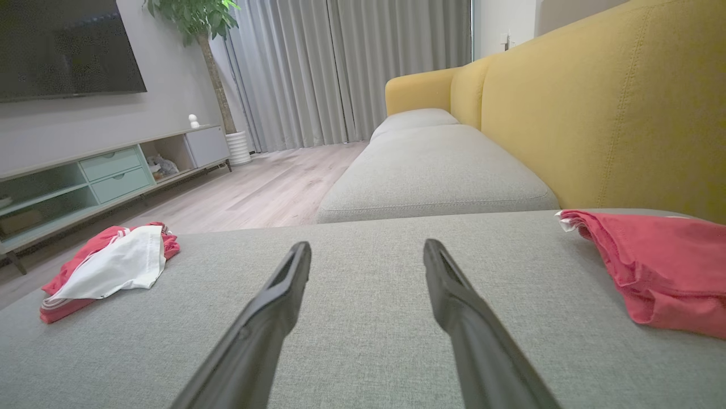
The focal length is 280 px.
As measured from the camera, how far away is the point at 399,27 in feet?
10.253

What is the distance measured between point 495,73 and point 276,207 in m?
1.371

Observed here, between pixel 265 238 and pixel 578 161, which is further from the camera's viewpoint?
pixel 578 161

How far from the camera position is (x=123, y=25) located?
2145mm

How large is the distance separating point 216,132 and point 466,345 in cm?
326.5

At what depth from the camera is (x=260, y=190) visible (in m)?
2.192

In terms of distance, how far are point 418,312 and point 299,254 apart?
18.1cm

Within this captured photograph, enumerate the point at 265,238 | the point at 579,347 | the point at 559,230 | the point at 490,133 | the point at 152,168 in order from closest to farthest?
1. the point at 579,347
2. the point at 559,230
3. the point at 265,238
4. the point at 490,133
5. the point at 152,168

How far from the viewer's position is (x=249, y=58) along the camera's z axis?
3.507 metres

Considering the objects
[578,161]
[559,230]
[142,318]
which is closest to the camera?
[142,318]

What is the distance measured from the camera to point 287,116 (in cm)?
373.6

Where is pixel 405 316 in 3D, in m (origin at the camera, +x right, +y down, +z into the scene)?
(0.038, 0.079, 0.249)

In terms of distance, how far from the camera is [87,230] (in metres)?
1.863

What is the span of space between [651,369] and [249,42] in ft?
14.294

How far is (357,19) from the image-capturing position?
3155 mm

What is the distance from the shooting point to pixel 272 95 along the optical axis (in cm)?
365.6

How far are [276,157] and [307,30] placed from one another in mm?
1538

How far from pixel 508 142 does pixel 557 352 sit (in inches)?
37.70

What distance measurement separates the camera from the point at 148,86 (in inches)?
96.92

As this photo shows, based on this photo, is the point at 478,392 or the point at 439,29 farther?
the point at 439,29

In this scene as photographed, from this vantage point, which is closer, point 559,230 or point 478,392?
point 478,392

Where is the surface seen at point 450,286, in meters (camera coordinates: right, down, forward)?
(0.025, 0.017, 0.081)

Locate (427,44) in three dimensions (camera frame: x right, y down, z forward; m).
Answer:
(0.737, -2.086, 3.153)
